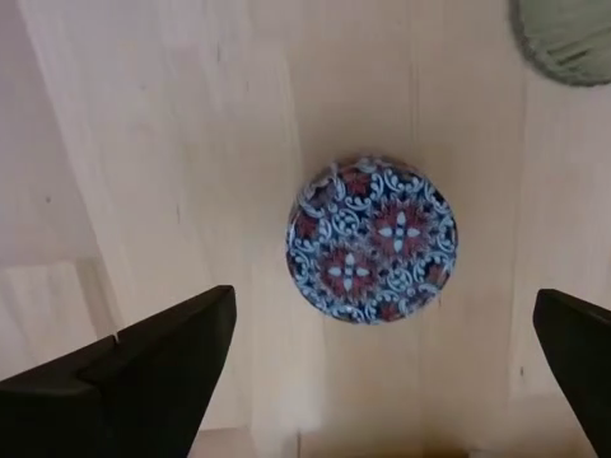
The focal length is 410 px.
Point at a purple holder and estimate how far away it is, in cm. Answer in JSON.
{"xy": [372, 238], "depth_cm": 14.3}
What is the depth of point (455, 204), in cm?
18.3
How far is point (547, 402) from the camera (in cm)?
22.8
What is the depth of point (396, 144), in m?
0.17
